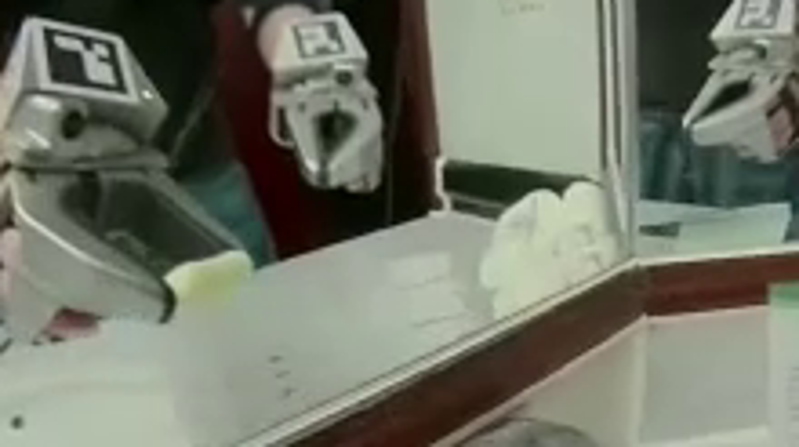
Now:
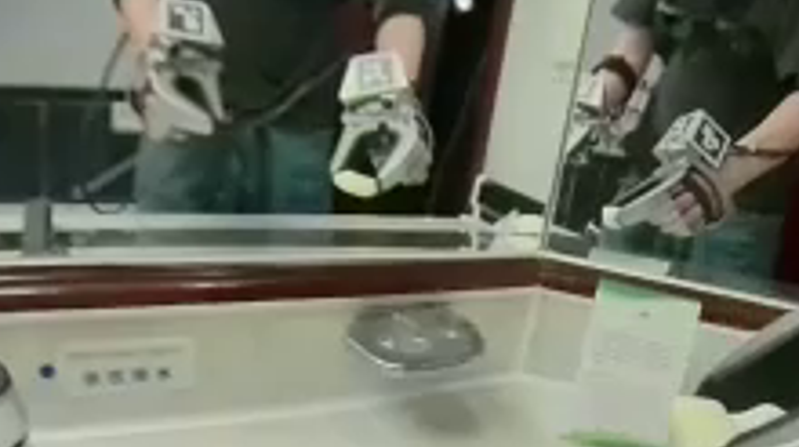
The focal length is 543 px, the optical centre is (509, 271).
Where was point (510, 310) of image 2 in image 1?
[608, 372]
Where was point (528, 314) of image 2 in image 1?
[633, 364]
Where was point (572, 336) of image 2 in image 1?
[719, 378]
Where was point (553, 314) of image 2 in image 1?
[668, 348]
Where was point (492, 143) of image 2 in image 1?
[442, 118]
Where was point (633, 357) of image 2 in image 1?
out of view
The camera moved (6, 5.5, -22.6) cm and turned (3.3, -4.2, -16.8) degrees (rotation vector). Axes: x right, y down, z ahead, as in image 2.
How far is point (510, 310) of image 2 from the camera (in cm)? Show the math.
In image 1: (608, 372)
Lens distortion: small
Corrected for the turn = (608, 372) rotated by (-3.3, 4.2, 16.8) degrees = (612, 437)
Parallax in y = 437 − 310 = 127 px
Pixels from centre = 437 − 271 = 166 px
Depth = (focal length × move down − pixels from centre × move ahead) ÷ parallax = (543 × 5.5 − 166 × (-22.6)) ÷ 127 = (2986.5 − (-3751.6)) ÷ 127 = 6738.1 ÷ 127 = 53.1 cm
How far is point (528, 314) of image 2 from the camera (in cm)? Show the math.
In image 1: (633, 364)
Lens distortion: small
Corrected for the turn = (633, 364) rotated by (-3.3, 4.2, 16.8) degrees = (639, 437)
Parallax in y = 437 − 314 = 123 px
Pixels from centre = 437 − 271 = 166 px
Depth = (focal length × move down − pixels from centre × move ahead) ÷ parallax = (543 × 5.5 − 166 × (-22.6)) ÷ 123 = (2986.5 − (-3751.6)) ÷ 123 = 6738.1 ÷ 123 = 54.8 cm
